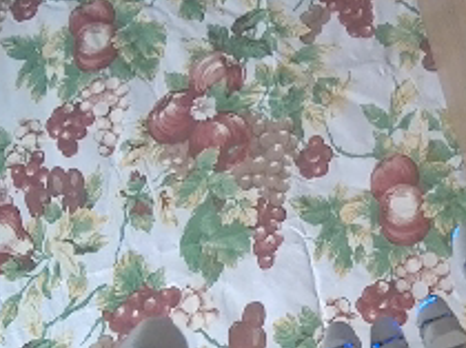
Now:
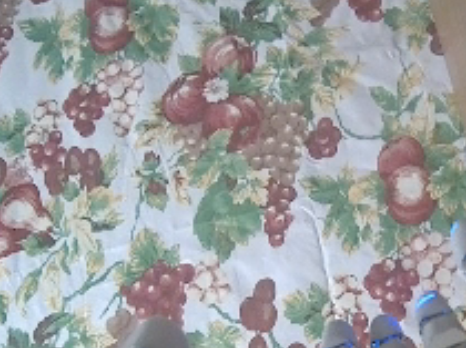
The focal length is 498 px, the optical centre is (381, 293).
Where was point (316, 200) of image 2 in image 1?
[306, 220]
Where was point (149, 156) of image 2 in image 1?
[135, 176]
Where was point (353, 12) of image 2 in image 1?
[345, 28]
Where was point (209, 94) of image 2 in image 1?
[197, 112]
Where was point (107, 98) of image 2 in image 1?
[91, 117]
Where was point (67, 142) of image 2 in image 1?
[50, 162]
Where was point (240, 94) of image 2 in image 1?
[229, 112]
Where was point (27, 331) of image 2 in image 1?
out of view
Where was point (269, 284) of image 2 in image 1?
[258, 308]
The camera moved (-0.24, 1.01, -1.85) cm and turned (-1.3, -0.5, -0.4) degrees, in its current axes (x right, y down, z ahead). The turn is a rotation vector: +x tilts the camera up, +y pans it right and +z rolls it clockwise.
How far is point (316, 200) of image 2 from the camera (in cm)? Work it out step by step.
Match in image 1: (306, 220)
Lens distortion: small, but non-square pixels can throw off triangulation
Depth: about 55.2 cm
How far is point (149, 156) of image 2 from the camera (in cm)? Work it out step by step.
Match in image 1: (135, 176)
Lens distortion: small, but non-square pixels can throw off triangulation
Depth: about 57.3 cm
